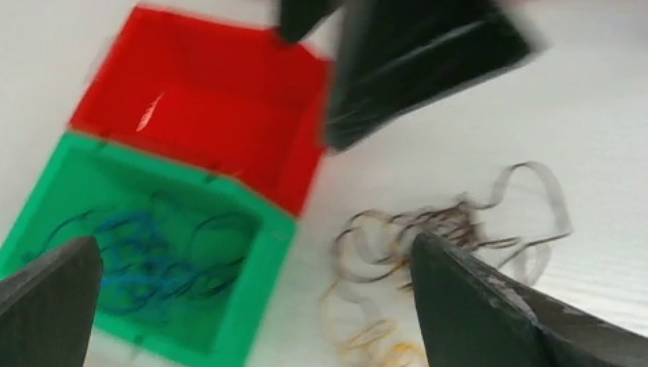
Q1. The surface at (516, 140) and the surface at (117, 156): which is further from the camera?
A1. The surface at (516, 140)

Q2. Report the point-to-point distance between the surface at (18, 317) and the surface at (516, 140).
A2. About 0.425 meters

Q3. I want the one farther from the camera, the surface at (215, 40) or the surface at (2, 320).
A3. The surface at (215, 40)

Q4. Need depth of the surface at (18, 317) from the camera.
A4. About 0.093 meters

